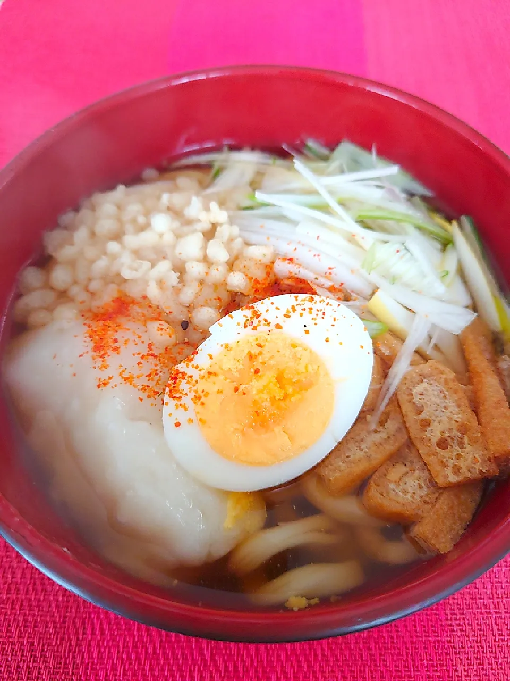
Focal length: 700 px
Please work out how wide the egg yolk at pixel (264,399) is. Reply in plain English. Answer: Around 32 millimeters, I'd say.
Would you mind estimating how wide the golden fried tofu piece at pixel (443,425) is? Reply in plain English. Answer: About 15 millimeters, judging by the image.
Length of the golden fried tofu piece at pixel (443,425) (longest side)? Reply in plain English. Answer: I'd put the golden fried tofu piece at pixel (443,425) at 28 millimeters.
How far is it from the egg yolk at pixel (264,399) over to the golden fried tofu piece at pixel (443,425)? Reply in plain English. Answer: Roughly 41 millimeters.
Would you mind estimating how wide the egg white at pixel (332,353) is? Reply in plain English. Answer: Maybe 40 millimeters.
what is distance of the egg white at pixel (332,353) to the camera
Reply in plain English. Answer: Close to 166 millimeters.
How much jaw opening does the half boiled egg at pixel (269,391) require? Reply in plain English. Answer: Somewhere near 39 millimeters.
